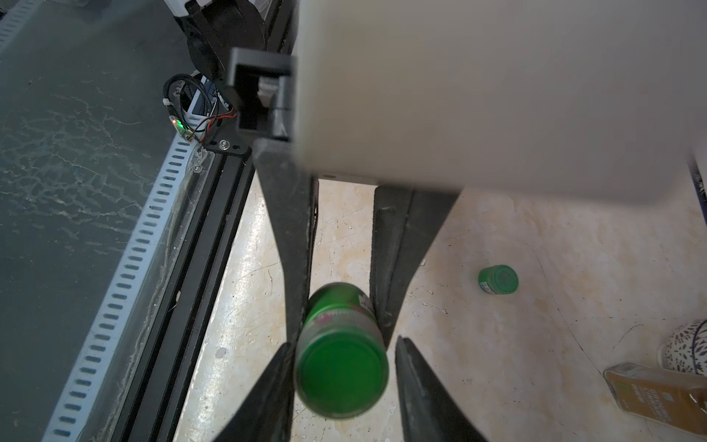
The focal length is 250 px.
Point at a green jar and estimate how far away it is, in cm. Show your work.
Location: (340, 355)
Opposite edges: (296, 350), (385, 350)
Span in the image = 385 - 296 = 89 px
Real span ≈ 3.0 cm
Depth = focal length × real span / span in the image = 250 × 3.0 / 89 = 8.4 cm
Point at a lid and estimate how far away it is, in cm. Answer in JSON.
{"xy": [504, 273], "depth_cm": 30.9}
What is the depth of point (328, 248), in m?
0.34
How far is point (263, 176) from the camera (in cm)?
8.0
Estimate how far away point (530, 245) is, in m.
0.36
